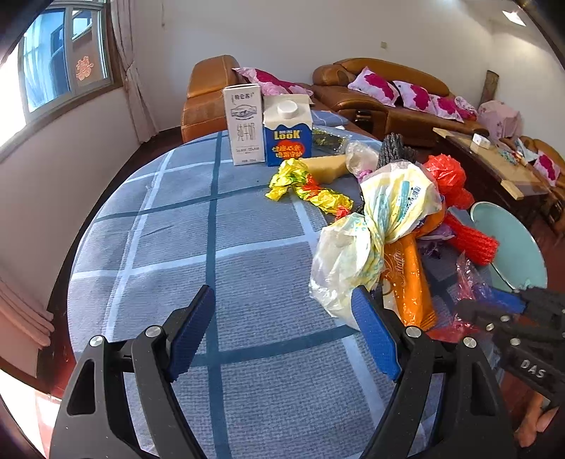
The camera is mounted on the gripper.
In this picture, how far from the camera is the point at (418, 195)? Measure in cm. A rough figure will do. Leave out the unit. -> 13
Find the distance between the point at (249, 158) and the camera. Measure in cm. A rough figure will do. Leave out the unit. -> 33
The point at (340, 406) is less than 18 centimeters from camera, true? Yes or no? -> yes
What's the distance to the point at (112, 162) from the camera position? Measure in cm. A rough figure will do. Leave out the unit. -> 139
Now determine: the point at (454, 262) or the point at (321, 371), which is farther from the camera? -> point at (454, 262)
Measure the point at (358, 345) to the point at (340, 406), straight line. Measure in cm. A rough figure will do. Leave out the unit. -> 5
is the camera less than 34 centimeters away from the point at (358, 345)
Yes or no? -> yes
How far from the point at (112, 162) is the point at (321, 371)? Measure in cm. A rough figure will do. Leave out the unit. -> 209
